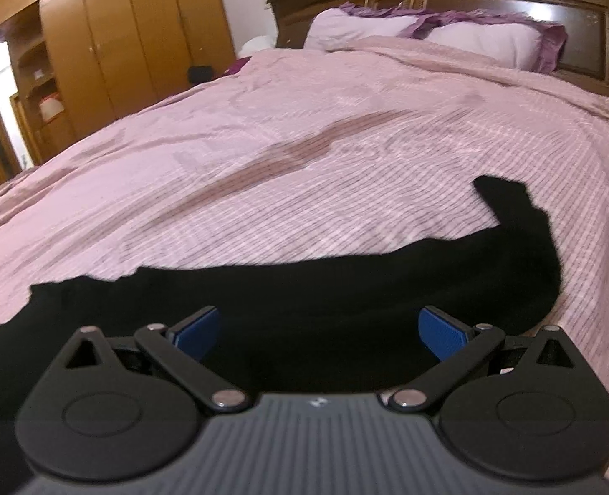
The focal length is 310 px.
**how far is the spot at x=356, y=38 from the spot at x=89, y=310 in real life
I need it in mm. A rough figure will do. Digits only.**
1235

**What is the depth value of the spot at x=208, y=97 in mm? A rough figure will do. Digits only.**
979

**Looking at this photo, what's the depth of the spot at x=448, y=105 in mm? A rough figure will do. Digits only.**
435

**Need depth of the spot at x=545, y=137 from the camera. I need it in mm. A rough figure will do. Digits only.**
305

